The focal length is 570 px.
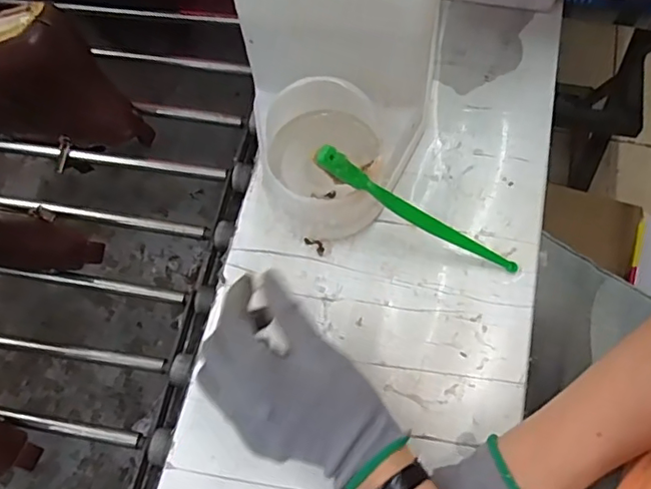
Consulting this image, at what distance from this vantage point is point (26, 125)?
0.526 metres

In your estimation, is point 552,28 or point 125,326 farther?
point 125,326

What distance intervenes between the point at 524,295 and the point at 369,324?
4.60 inches

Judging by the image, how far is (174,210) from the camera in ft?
2.245

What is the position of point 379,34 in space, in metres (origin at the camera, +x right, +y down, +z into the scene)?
(0.035, -0.137, 0.374)

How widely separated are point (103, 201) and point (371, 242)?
40.0 centimetres

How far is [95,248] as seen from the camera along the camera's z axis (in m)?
0.494

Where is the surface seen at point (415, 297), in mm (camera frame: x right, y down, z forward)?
(67, 39, 428)

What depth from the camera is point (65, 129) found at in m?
0.524

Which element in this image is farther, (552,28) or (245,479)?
(552,28)

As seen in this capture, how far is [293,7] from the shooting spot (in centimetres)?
36.1

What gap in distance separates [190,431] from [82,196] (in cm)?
40.8

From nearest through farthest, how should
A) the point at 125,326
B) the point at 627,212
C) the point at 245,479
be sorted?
the point at 245,479
the point at 125,326
the point at 627,212

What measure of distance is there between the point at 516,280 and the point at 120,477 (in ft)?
1.446

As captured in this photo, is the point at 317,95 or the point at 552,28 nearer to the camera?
the point at 317,95

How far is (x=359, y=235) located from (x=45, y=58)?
0.291 metres

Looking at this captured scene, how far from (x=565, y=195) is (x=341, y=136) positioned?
2.325 feet

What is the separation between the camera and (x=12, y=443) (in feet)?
1.401

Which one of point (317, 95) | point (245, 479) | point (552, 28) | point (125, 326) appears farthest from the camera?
point (125, 326)

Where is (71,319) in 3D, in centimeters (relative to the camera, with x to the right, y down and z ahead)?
(-28.8, 8.5, 65.0)

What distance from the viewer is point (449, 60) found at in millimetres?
505

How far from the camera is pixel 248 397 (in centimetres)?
32.9

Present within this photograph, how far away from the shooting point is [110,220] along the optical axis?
0.504 m
